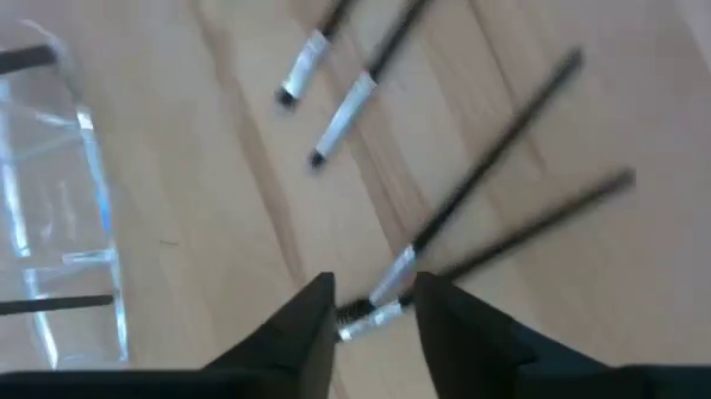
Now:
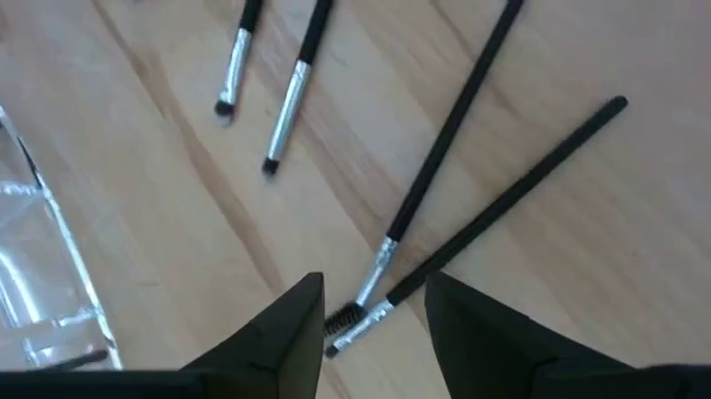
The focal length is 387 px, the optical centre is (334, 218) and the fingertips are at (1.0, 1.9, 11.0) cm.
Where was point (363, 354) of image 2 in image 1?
[363, 347]
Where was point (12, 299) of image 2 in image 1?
[23, 227]
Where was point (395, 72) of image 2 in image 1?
[448, 109]
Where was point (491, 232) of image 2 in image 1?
[500, 262]
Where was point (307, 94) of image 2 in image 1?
[367, 107]
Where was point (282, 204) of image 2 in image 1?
[319, 195]
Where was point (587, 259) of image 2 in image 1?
[577, 302]
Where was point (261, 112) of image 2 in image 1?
[318, 110]
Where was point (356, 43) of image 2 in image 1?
[422, 76]
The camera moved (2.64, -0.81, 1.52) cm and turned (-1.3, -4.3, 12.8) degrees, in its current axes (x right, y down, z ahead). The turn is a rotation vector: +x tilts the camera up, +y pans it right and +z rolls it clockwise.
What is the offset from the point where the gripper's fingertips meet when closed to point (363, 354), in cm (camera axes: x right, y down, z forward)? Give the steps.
Match in image 1: (363, 347)
Lens distortion: small
Corrected for the turn = (363, 347) rotated by (1.3, 4.3, -12.8) degrees = (419, 326)
Parallax in x = 419 - 363 = 56 px
Pixels from centre = 419 - 334 = 85 px
Depth = (focal length * move right - pixels from centre * move ahead) / parallax = (387 * 2.64 - 85 * 1.52) / 56 = (1021.68 - 129.2) / 56 = 892.48 / 56 = 15.9 cm
Right of the camera = (x - centre x) * depth / focal length = (363 - 334) * 15.9 / 387 = 1.2 cm
Down from the camera = (y - centre y) * depth / focal length = (354 - 218) * 15.9 / 387 = 5.6 cm
From the fingertips = (right, down, depth) - fingertips = (1.2, 5.6, 15.9) - (1.0, 1.9, 11.0) = (0.2, 3.7, 4.9) cm
Would the fingertips close on that exact spot? no
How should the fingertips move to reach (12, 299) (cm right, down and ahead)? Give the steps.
Match in image 1: (23, 227)
Lens distortion: small
Corrected for the turn = (23, 227) rotated by (1.3, 4.3, -12.8) degrees = (77, 280)
Parallax in x = 77 - 12 = 65 px
Pixels from centre = 77 - 334 = -257 px
Depth = (focal length * move right - pixels from centre * move ahead) / parallax = (387 * 2.64 - (-257) * 1.52) / 65 = (1021.68 - (-390.64)) / 65 = 1412.32 / 65 = 21.7 cm
Right of the camera ≈ -18.3 cm
Down from the camera ≈ 4.6 cm
From the fingertips = (right, down, depth) - fingertips = (-18.3, 4.6, 21.7) - (1.0, 1.9, 11.0) = (-19.3, 2.7, 10.7) cm
Would the fingertips close on that exact spot? no
